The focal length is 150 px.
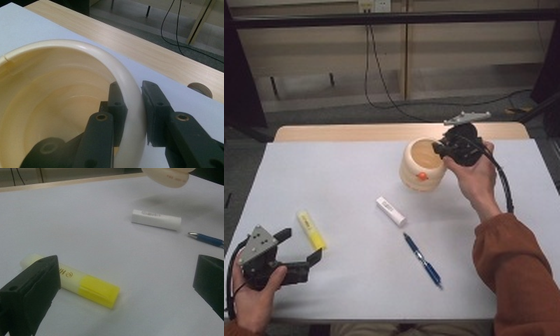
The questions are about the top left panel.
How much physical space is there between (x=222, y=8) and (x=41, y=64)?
136.2 cm

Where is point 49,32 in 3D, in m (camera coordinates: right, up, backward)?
(-0.146, 0.121, -0.363)

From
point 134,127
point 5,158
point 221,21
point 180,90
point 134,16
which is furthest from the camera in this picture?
point 134,16

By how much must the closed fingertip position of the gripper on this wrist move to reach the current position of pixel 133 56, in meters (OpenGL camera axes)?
(0.038, 0.070, -0.239)

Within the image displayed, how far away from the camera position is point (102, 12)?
168.4 cm

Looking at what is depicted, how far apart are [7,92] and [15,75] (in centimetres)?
1.8

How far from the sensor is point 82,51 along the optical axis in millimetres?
127

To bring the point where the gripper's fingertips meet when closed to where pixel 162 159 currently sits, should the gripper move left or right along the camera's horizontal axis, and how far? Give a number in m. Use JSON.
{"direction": "right", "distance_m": 0.054}

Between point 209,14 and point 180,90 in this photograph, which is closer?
point 180,90

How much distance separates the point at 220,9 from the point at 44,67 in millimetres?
1361

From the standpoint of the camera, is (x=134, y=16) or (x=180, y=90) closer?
(x=180, y=90)

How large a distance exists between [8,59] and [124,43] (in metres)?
0.282

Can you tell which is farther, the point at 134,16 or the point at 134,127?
the point at 134,16

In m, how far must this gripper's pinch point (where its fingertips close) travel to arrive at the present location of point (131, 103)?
0.028

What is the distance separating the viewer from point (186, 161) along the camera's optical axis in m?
0.051

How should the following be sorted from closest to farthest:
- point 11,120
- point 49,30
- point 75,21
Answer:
point 11,120 < point 49,30 < point 75,21

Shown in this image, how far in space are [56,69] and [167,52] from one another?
28.1 cm

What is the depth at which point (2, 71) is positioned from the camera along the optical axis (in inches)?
5.29

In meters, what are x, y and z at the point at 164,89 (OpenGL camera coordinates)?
(0.095, -0.009, -0.268)

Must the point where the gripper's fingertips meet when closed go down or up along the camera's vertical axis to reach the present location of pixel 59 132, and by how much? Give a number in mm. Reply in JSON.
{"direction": "down", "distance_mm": 48}

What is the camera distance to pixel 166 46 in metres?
1.353

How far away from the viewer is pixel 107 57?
0.115 metres

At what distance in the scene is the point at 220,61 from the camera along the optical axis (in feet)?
4.198

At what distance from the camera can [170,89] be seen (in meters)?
0.268

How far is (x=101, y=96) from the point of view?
176 mm

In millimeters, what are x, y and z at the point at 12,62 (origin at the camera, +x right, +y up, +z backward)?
(-86, 19, -136)

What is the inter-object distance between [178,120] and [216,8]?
54.07 inches
